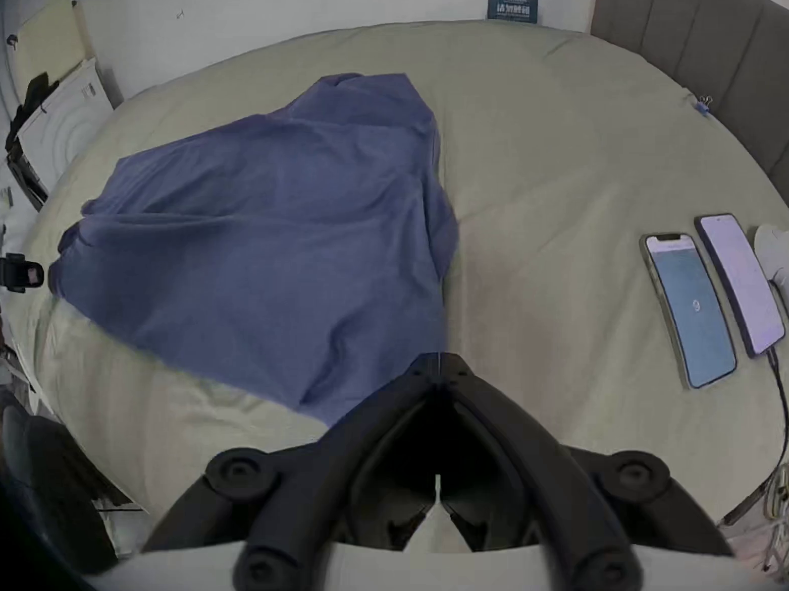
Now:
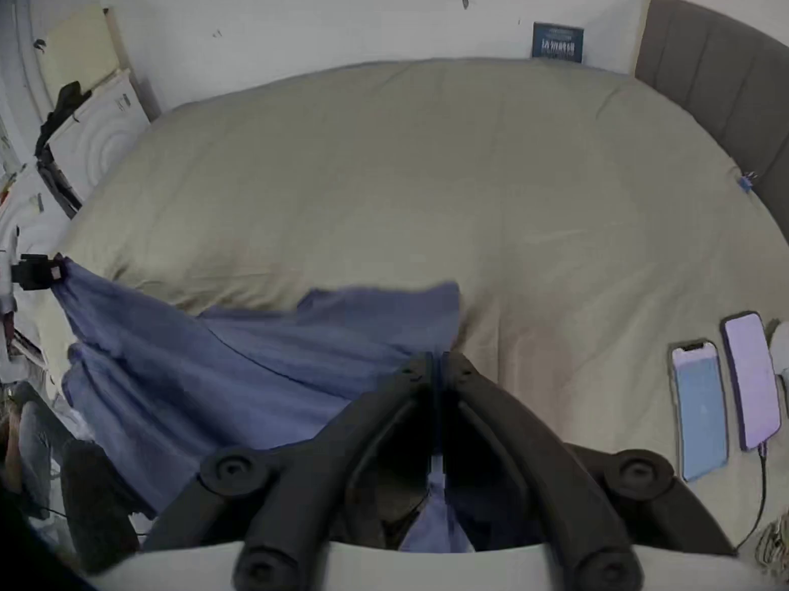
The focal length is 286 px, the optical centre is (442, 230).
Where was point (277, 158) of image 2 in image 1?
[238, 110]
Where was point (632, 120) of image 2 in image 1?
[582, 62]
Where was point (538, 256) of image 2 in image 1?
[490, 157]
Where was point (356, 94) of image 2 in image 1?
[314, 55]
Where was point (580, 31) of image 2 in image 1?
out of view
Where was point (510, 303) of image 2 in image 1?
[463, 194]
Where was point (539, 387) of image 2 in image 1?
[502, 268]
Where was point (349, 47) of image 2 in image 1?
[308, 18]
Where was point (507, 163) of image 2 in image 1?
[458, 91]
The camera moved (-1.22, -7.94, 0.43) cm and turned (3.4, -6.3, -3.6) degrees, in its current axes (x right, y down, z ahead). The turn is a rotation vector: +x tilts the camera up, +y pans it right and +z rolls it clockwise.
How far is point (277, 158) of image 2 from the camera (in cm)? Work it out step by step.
Match in image 1: (238, 110)
Lens distortion: too large to triangulate
Depth: about 43.0 cm
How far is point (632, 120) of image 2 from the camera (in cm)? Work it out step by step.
Match in image 1: (582, 62)
Lens distortion: too large to triangulate
Depth: about 44.1 cm
